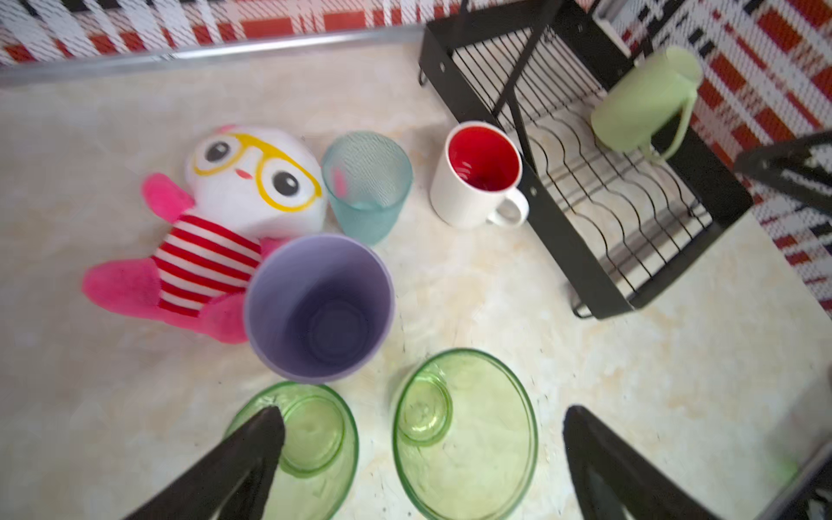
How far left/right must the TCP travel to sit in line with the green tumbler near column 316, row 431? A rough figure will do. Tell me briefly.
4 in to the left, more or less.
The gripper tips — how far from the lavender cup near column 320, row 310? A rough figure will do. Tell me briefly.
Something like 9 in.
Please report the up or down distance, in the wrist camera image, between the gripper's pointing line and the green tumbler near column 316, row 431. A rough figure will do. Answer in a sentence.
Offset is 6 in down.
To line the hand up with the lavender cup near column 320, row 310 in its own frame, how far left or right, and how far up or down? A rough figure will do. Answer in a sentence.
The gripper should go 4 in to the left and 4 in down.
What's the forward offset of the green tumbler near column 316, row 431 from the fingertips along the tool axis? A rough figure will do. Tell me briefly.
4 in from the fingertips.
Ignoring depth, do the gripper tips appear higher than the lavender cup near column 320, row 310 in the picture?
No.
